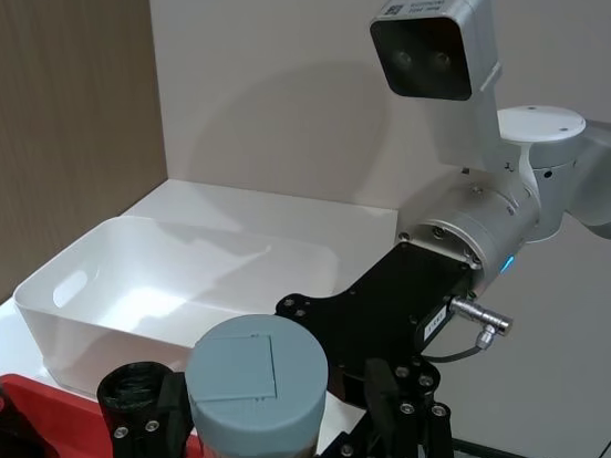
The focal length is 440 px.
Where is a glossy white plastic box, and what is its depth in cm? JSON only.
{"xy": [137, 290], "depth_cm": 59.3}
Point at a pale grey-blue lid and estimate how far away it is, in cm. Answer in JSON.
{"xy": [258, 370], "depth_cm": 14.5}
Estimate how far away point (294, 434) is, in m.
0.132
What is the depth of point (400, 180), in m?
0.781
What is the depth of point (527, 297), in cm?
84.4
